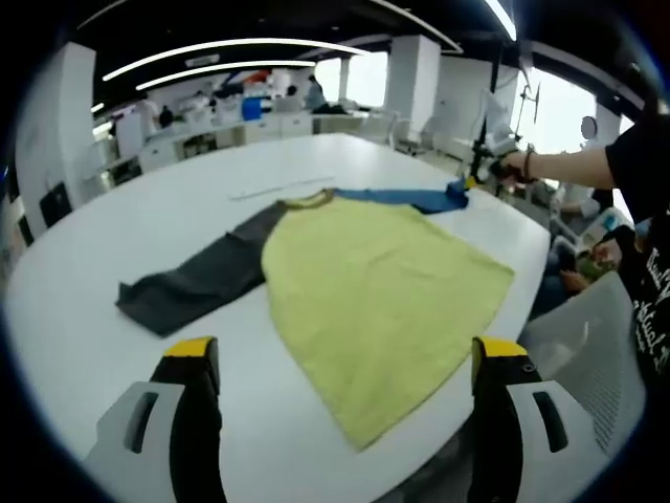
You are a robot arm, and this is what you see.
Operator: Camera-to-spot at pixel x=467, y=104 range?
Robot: 346.8 cm.
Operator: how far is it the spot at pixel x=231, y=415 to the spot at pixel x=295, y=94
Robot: 479.2 cm.
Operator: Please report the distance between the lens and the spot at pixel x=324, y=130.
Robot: 297.2 cm.
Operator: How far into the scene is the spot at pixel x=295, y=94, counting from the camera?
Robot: 362.5 cm.
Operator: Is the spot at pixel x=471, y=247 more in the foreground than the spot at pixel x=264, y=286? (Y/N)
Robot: N.
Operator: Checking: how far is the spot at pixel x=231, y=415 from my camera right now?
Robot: 14.4 cm.
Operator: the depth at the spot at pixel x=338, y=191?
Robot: 52.1 cm.
